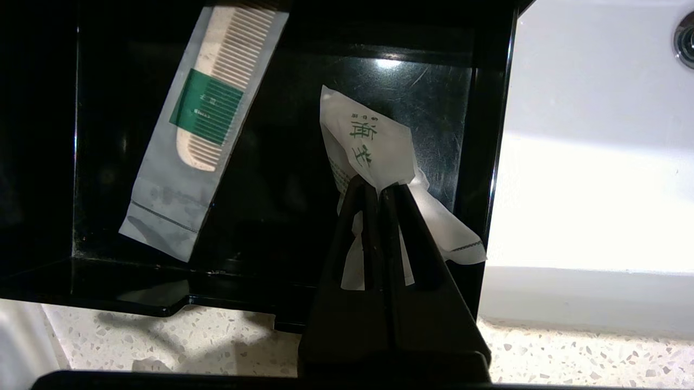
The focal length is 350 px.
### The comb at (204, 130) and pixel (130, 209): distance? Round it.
Estimated: 6 cm.

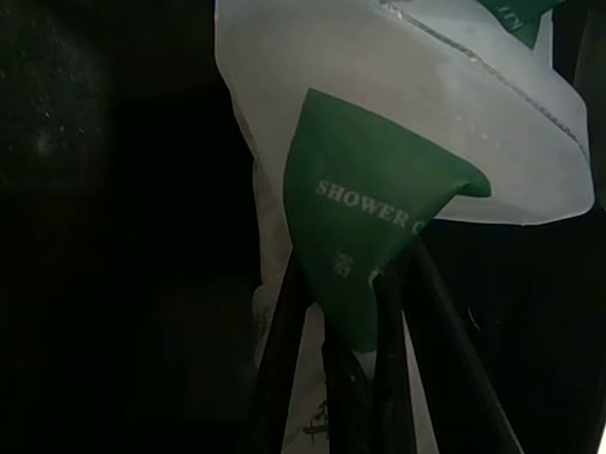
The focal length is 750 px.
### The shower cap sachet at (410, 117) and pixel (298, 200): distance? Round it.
Estimated: 2 cm.

